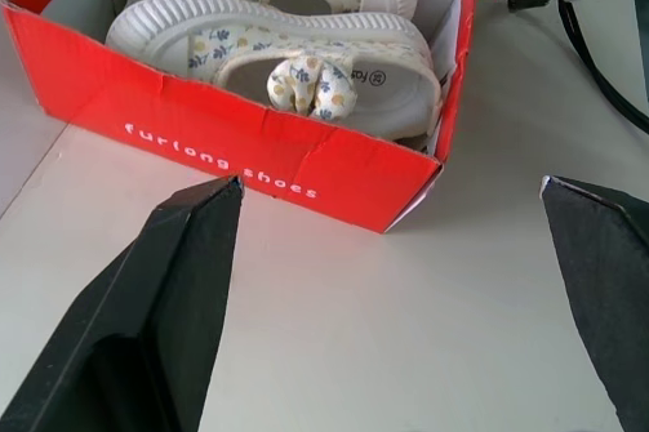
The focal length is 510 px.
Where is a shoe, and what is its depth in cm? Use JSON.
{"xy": [267, 63], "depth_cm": 22.8}
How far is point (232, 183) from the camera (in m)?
0.103
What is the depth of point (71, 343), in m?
0.061
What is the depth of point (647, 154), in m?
0.369
